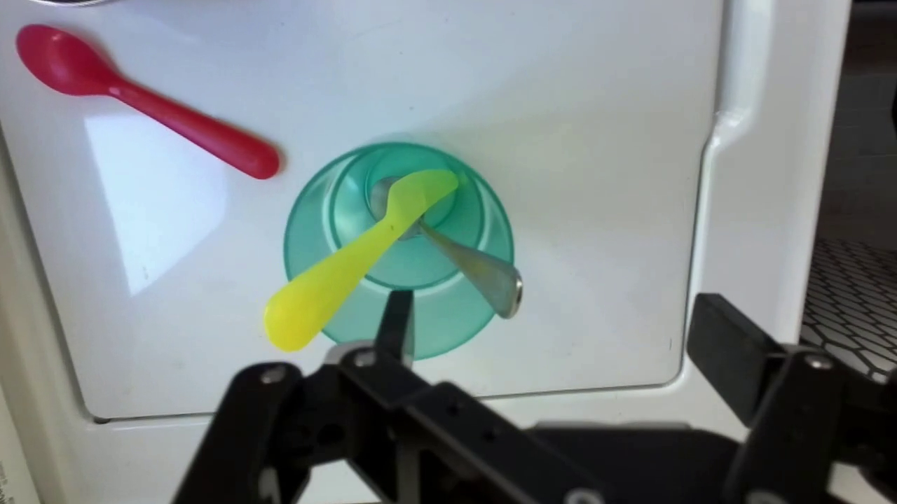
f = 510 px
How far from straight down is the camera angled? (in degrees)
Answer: 16 deg
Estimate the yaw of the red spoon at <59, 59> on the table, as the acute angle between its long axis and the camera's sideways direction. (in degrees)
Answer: 28 deg
